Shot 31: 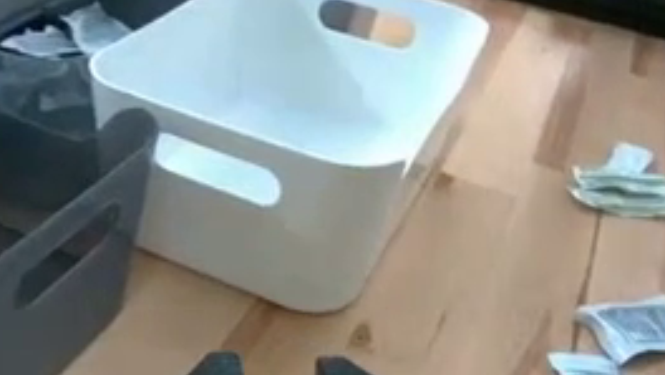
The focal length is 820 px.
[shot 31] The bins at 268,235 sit 344 millimeters from the camera.
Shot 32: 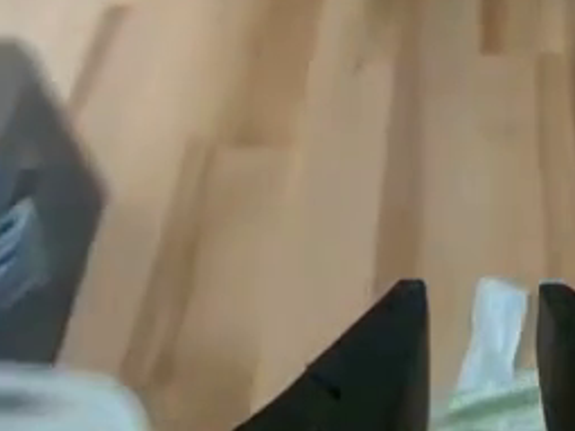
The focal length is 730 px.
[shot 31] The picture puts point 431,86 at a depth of 484 millimeters.
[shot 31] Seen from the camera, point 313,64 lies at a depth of 506 millimeters.
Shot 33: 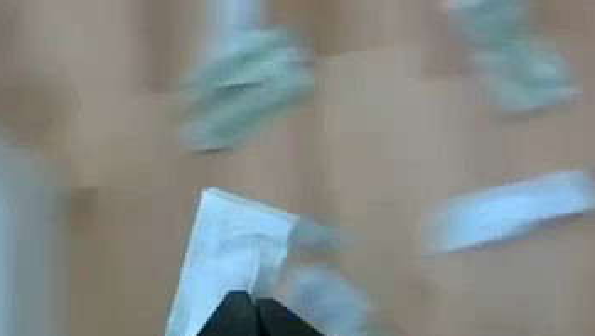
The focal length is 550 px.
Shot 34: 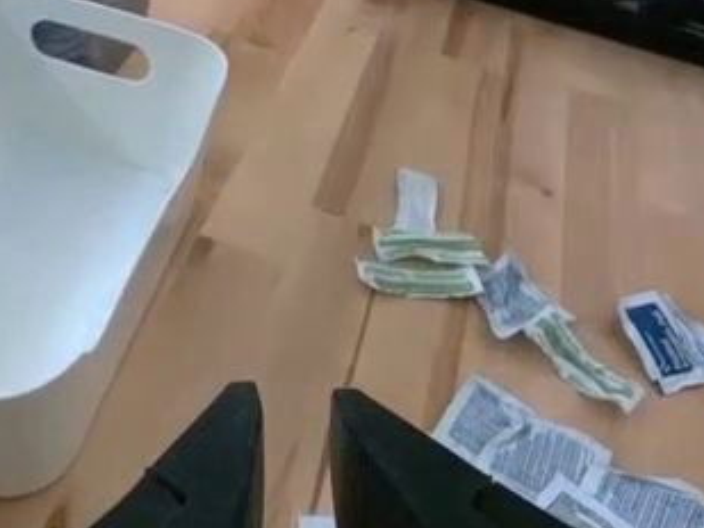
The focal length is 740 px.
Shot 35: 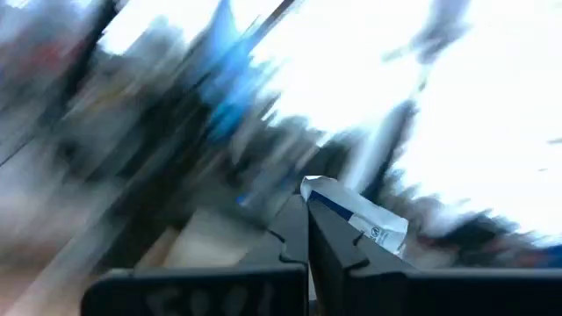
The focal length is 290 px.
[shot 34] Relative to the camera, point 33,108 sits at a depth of 353 millimeters.
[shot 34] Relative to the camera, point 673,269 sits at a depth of 483 millimeters.
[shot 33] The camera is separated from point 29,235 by 239 millimeters.
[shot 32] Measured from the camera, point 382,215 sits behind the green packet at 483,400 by 55 millimeters.
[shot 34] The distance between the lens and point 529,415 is 368 millimeters.
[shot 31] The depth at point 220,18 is 463 millimeters.
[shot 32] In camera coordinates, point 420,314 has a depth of 94 millimeters.
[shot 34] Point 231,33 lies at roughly 549 millimeters from the camera.
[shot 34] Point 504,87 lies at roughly 586 millimeters from the camera.
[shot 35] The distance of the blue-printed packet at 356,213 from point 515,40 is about 1321 millimeters.
